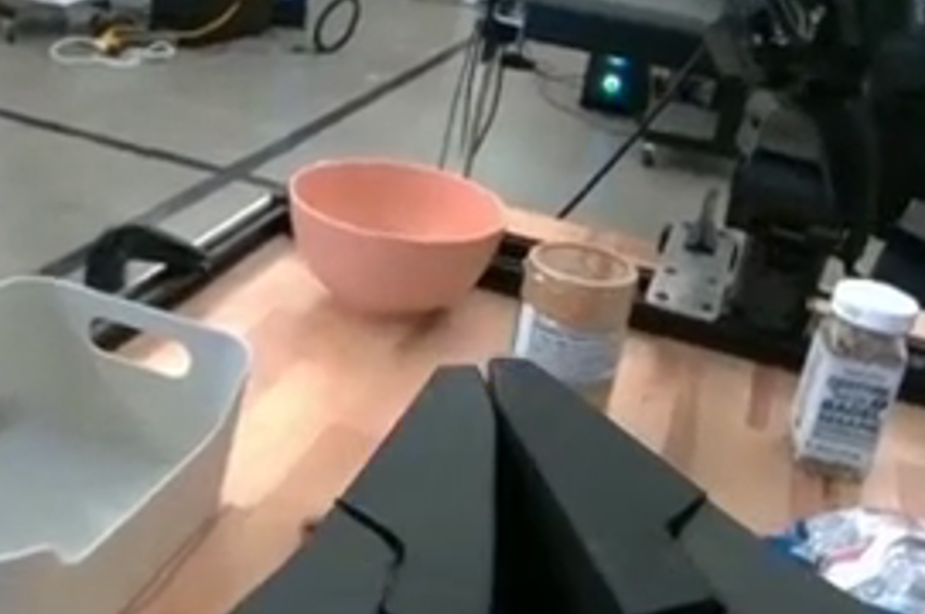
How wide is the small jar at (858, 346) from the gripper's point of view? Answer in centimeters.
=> 4.8 centimeters
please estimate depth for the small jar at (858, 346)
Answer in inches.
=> 23.7 inches
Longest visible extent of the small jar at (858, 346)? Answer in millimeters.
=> 114 millimeters
